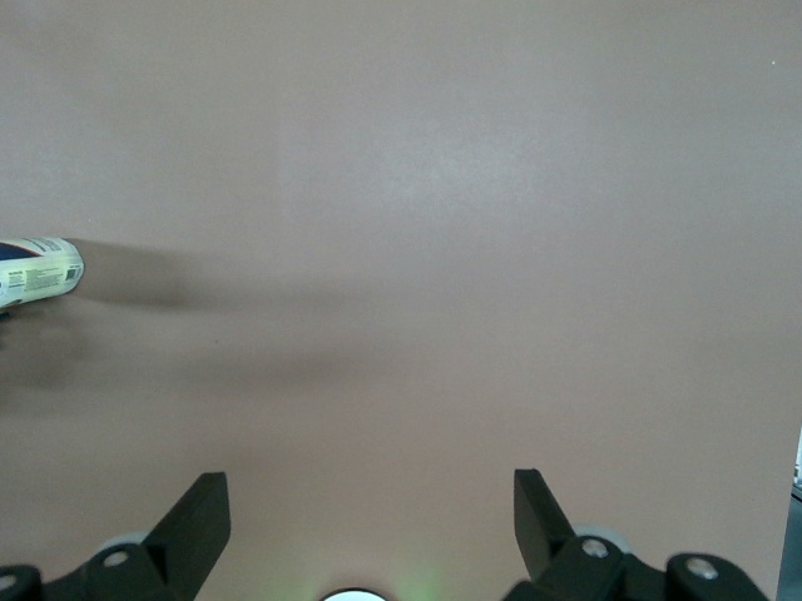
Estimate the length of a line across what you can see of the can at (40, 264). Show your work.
True span ≈ 7.1 cm
Edge pixels: (39, 238), (43, 298)
Span in pixels = √((43 − 39)² + (298 − 238)²) = 60 px
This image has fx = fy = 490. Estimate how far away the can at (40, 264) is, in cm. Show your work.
Distance = focal length × true span / span in pixels = 490 × 7.1 / 60 = 58.0 cm
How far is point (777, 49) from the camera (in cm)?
62.6
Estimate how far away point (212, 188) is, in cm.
61.7
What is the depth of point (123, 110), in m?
0.595
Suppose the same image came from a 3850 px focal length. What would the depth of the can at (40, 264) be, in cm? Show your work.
Distance = focal length × true span / span in pixels = 3850 × 7.1 / 60 = 455.6 cm
